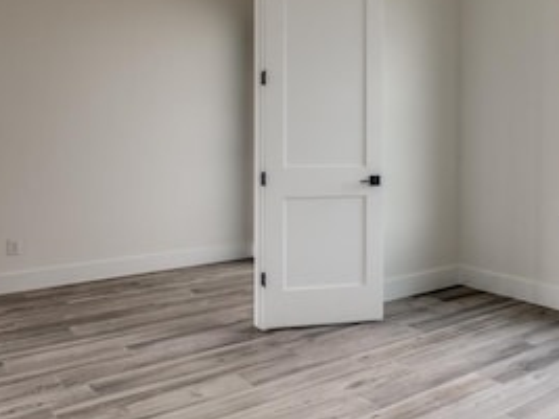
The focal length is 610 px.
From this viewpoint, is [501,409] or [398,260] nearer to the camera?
[501,409]

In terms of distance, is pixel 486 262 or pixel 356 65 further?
pixel 486 262

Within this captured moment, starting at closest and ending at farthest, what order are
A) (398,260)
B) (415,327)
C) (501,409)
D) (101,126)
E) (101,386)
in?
1. (501,409)
2. (101,386)
3. (415,327)
4. (398,260)
5. (101,126)

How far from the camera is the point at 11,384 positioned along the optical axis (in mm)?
3307

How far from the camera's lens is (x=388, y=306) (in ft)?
14.1

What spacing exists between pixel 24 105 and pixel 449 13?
3411mm

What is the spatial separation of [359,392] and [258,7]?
7.61ft

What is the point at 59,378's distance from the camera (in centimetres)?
335

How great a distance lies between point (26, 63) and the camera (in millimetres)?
5107

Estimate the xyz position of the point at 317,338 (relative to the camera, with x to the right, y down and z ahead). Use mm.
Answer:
(252, 755, 3721)

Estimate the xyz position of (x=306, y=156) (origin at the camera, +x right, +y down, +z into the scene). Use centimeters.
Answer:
(19, -34, 383)

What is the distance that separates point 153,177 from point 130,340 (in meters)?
2.13

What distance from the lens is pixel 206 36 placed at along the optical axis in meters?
5.82

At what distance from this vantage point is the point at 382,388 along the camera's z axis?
296cm

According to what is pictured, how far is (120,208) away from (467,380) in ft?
11.6

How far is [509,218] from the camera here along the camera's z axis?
14.2ft

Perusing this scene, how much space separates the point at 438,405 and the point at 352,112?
1.90m

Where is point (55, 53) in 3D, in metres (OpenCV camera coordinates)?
(-1.75, -1.28, 5.19)

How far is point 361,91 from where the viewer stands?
3869mm

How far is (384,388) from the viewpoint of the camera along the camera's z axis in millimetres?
2956

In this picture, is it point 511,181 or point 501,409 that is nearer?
point 501,409

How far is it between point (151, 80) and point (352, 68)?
2388 mm

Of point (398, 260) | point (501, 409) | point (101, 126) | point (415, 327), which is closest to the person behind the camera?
point (501, 409)
